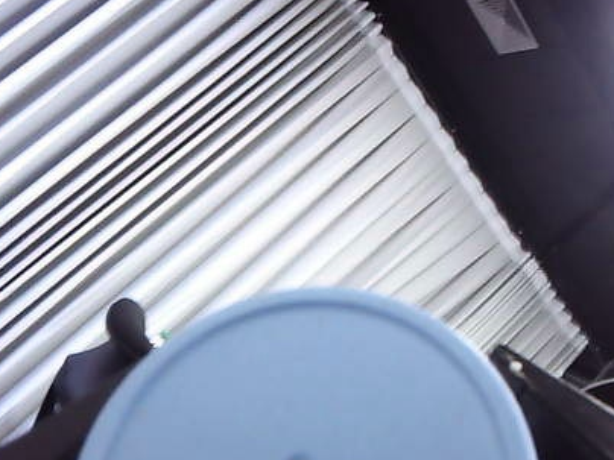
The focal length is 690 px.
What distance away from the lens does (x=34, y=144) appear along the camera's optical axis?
298.7 centimetres

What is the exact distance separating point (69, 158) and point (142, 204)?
0.376m

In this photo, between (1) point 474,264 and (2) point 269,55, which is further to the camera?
(1) point 474,264

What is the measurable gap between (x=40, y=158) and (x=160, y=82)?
61.0 centimetres

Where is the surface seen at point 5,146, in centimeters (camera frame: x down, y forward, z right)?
(-35.4, 297.4, -127.4)

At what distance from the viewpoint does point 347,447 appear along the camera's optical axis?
0.089 metres

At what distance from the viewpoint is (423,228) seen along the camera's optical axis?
3.630 meters

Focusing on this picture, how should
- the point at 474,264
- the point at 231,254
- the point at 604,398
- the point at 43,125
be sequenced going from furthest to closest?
the point at 474,264 > the point at 231,254 > the point at 43,125 > the point at 604,398

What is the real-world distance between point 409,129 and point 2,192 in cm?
192.3

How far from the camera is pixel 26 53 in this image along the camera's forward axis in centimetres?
282.1

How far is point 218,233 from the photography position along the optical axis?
328.4 centimetres

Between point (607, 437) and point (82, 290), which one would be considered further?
point (82, 290)

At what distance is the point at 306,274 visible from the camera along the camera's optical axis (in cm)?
346.7

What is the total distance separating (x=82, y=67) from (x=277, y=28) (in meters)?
0.844

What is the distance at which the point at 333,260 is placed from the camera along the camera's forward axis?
11.514ft

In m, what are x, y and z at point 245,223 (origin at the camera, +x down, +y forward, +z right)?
(-0.030, 3.356, -0.299)

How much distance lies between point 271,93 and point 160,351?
123.59 inches

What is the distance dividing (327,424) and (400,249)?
3.563 metres

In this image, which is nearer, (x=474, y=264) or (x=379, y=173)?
(x=379, y=173)

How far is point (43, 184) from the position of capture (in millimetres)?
3075

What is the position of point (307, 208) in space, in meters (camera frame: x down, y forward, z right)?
(-0.106, 3.424, 0.004)

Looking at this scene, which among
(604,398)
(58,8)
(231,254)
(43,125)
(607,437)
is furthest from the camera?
(231,254)

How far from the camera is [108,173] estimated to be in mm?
3139
